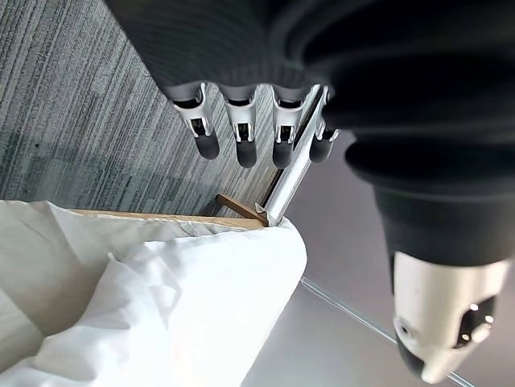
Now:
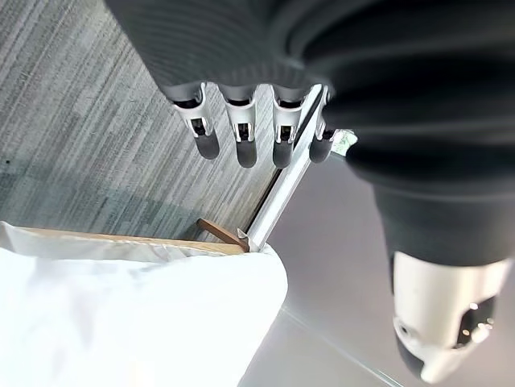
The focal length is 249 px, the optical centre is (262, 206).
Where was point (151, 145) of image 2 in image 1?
[168, 121]
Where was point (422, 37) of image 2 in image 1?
on the gripper
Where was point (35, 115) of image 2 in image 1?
[56, 97]
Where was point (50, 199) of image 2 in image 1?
[78, 180]
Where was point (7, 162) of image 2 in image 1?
[36, 146]
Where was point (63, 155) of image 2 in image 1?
[86, 136]
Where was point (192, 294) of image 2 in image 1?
[222, 267]
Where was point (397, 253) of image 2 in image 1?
on the gripper
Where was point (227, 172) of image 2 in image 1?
hidden
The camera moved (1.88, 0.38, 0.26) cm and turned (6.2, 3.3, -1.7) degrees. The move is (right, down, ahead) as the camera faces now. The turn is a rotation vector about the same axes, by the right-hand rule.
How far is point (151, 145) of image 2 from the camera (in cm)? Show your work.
Match in image 1: (168, 121)
Lens distortion: small
Without the rotation = (168, 121) rotated by (-6.2, -3.3, 1.7) degrees = (157, 146)
Shift in x = 157 - 151 = 6 px, too small to triangulate
Estimated depth: about 83.9 cm
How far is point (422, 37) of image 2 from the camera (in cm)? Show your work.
Match in image 1: it moves with the camera, so can't triangulate
Estimated depth: about 4.5 cm
